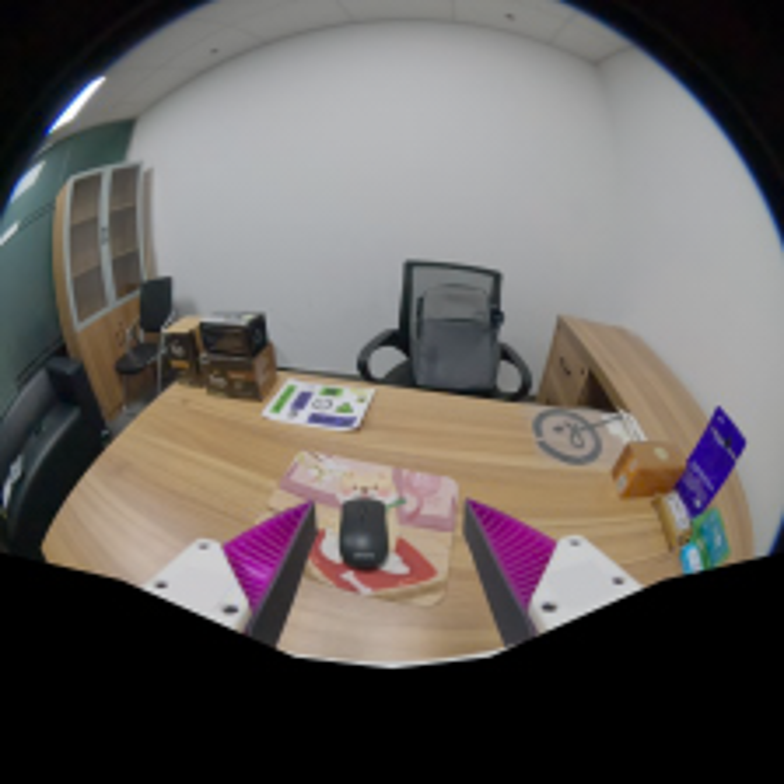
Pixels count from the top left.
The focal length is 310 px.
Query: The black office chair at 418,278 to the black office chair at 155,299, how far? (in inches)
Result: 71.5 inches
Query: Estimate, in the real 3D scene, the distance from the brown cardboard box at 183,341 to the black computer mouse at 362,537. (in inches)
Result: 22.0 inches
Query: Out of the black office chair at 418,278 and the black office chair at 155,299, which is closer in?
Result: The black office chair at 418,278
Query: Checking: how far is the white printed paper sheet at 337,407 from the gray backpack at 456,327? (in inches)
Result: 27.2 inches
